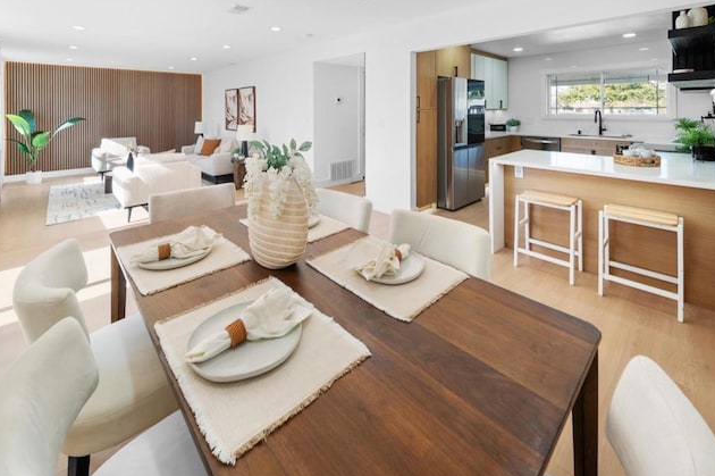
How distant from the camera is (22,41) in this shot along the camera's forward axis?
239 inches

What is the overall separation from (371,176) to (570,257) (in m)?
3.12

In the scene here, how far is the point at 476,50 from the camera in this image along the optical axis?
262 inches

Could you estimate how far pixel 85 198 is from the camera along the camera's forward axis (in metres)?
6.64

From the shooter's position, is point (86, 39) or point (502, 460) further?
point (86, 39)

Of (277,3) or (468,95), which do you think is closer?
(277,3)

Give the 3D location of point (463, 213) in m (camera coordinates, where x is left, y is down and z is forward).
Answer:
(-1.46, -0.34, 5.48)

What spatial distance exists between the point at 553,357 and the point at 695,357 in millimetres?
1922

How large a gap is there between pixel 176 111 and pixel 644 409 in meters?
11.7

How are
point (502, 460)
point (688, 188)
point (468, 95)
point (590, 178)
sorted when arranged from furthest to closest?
point (468, 95) > point (590, 178) > point (688, 188) > point (502, 460)

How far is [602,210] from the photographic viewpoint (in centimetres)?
315

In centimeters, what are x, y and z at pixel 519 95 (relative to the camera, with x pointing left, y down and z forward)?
(-317, -278, 782)

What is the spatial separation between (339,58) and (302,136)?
4.82ft

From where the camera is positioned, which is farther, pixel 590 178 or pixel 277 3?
pixel 277 3

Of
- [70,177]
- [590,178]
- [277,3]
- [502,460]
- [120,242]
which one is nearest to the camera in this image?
[502,460]

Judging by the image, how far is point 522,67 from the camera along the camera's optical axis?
7.66 meters

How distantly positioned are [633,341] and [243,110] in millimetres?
7996

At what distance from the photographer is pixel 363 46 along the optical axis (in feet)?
18.2

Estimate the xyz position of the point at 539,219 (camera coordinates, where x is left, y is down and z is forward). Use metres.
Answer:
(-1.71, -0.17, 3.73)

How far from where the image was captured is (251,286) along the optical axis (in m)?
1.35

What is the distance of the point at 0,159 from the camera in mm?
6960

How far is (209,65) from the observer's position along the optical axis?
28.7 feet

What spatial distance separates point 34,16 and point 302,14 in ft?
10.2
